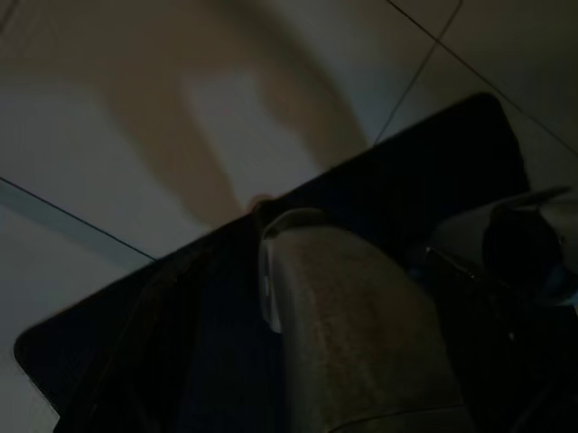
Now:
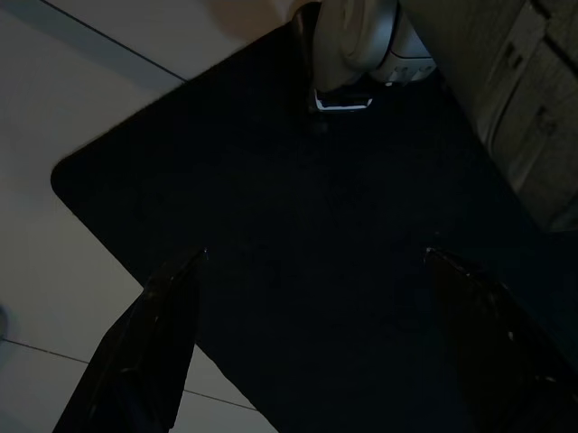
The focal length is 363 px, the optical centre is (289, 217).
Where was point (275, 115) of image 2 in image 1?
[233, 289]
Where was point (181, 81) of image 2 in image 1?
[151, 260]
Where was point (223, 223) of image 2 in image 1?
[185, 385]
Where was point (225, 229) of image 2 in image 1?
[187, 391]
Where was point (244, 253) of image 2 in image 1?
[204, 413]
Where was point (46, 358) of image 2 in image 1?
out of view
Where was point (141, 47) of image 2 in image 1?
[119, 237]
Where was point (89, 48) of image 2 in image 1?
[74, 239]
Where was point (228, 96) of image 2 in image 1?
[192, 274]
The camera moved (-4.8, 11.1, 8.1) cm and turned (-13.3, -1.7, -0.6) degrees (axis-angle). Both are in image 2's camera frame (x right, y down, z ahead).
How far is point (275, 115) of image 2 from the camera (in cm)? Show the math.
Match in image 1: (233, 289)
Lens distortion: small
Corrected for the turn = (233, 289) rotated by (13.3, 1.7, 0.6) degrees = (245, 203)
Shift in y = 203 − 115 = 88 px
Pixels from centre = 203 − 217 = -14 px
Depth = (focal length × move down − pixels from centre × move ahead) / shift = (363 × 11.1 − (-14) × 8.1) / 88 = (4029.3 − (-113.4)) / 88 = 4142.7 / 88 = 47.1 cm
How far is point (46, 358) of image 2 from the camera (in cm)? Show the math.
Match in image 1: out of view, so can't triangulate
Estimated depth ≈ 54.2 cm
